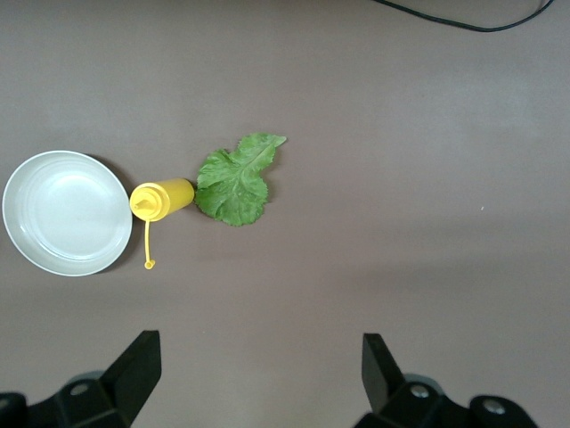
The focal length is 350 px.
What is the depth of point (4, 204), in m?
0.526
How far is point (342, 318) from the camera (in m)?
0.590
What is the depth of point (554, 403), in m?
0.622
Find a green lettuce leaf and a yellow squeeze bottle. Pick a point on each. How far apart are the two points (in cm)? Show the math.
Green lettuce leaf: pixel (232, 192), depth ≈ 53.8 cm
Yellow squeeze bottle: pixel (157, 200), depth ≈ 40.4 cm
Offset across the image ≈ 7.0 cm
Depth offset = 53.8 - 40.4 = 13.4 cm
Straight-line distance = sqrt(offset across the image^2 + depth offset^2) = sqrt(7.0^2 + 13.4^2) = 15.1 cm
